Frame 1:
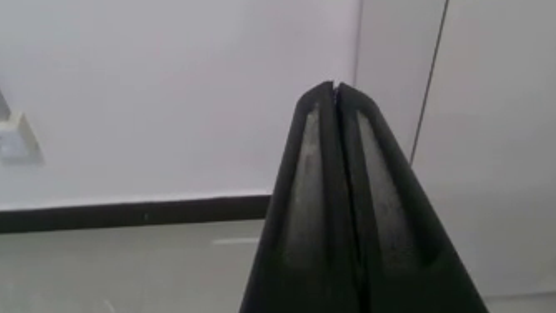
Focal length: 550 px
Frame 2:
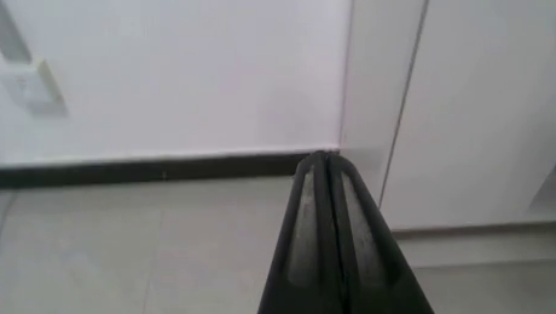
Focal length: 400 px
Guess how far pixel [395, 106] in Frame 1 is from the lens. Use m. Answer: 0.66 m
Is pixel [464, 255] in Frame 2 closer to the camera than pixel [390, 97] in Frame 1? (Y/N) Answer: N
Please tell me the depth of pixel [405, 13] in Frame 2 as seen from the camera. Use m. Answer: 0.45 m
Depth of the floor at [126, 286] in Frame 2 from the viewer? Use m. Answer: 0.75 m
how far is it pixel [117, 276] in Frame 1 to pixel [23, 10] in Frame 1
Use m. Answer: 0.54 m
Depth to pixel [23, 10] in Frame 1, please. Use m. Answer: 0.78 m
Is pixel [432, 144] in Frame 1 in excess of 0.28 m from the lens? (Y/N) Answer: Y
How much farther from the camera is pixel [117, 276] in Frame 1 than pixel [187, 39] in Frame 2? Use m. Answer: 0.35 m
